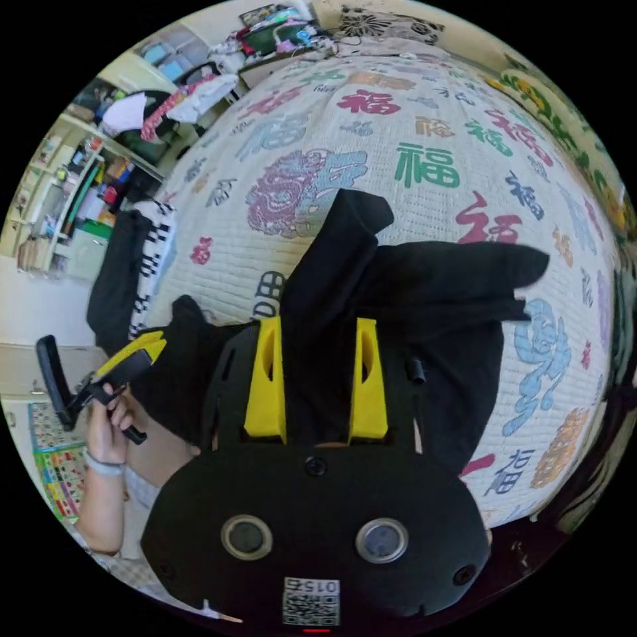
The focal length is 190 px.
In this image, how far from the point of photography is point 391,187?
7.91 inches

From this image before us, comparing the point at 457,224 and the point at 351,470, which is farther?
the point at 457,224

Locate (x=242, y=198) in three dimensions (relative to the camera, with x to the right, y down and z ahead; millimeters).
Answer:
(-132, -211, 259)

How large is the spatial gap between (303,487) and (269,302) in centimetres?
21.2

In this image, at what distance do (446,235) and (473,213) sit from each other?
0.210 ft

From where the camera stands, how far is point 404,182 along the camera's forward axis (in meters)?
0.197

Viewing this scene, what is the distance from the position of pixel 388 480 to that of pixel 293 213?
0.280m

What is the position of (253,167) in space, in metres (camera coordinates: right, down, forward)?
(-0.124, -0.287, 0.262)

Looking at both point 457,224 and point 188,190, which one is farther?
point 188,190

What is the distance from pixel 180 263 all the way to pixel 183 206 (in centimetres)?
15.7

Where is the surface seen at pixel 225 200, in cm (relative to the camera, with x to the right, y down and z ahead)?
(-17.0, -21.9, 26.8)

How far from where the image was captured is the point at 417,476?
41 mm

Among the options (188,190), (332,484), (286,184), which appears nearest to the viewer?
(332,484)

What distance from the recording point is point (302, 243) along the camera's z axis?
0.224m

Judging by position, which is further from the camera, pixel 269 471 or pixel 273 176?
pixel 273 176

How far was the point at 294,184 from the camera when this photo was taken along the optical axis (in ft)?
0.775

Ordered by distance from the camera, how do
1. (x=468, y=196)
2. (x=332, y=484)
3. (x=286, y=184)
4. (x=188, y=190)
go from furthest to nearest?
1. (x=188, y=190)
2. (x=286, y=184)
3. (x=468, y=196)
4. (x=332, y=484)

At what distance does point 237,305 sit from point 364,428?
0.233 metres

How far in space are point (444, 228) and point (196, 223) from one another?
0.408 metres

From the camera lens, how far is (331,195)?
0.220 meters

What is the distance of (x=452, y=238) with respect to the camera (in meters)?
0.179

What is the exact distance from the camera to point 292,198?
9.21 inches

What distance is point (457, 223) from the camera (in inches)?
6.98
